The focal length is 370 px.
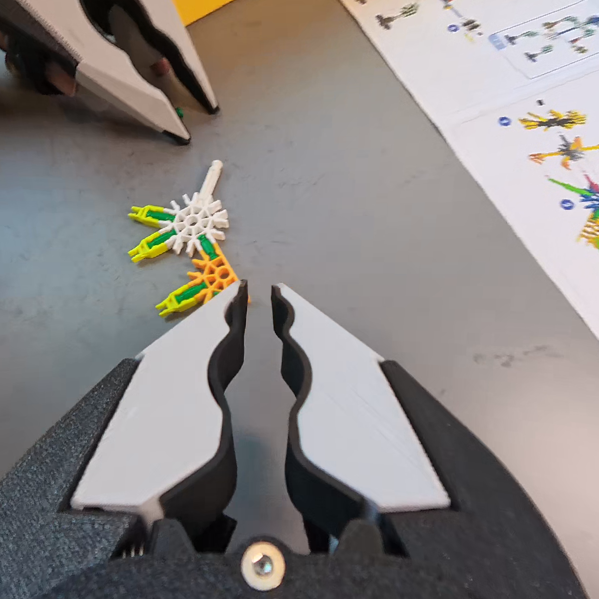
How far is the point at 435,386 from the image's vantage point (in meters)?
0.174

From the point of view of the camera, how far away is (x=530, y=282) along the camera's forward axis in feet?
0.645

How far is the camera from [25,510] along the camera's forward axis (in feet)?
0.181

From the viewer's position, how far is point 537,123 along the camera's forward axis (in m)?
0.238

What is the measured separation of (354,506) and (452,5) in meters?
0.331

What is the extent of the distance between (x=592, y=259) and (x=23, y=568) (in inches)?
9.67

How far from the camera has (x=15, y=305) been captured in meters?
0.187

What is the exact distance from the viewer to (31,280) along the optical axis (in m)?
0.193

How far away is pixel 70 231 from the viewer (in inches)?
8.14

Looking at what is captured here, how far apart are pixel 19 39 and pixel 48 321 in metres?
0.138

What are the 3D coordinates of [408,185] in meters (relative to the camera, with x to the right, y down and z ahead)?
(0.058, -0.062, 0.221)

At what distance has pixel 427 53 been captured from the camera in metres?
0.263

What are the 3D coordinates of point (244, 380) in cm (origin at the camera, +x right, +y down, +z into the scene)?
(-2.7, 4.0, 17.3)

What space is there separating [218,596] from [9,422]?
17.5cm

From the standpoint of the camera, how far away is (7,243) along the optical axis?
0.665 feet

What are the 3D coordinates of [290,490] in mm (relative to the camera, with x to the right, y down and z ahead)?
(-2, 40, 74)
